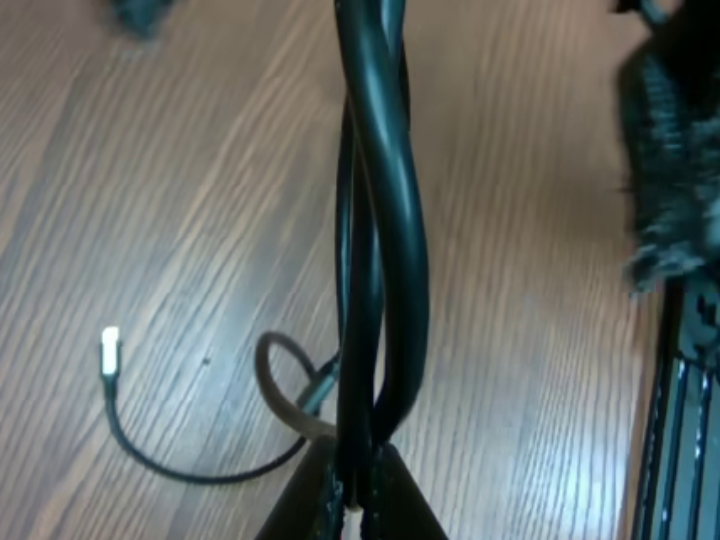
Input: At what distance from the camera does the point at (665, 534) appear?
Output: Looks like 363 mm.
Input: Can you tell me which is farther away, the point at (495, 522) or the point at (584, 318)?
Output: Probably the point at (584, 318).
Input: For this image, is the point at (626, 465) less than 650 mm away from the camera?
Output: Yes
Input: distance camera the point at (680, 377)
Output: 399 mm.
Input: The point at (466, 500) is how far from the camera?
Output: Roughly 363 mm.
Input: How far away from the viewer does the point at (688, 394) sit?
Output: I'd estimate 394 mm.
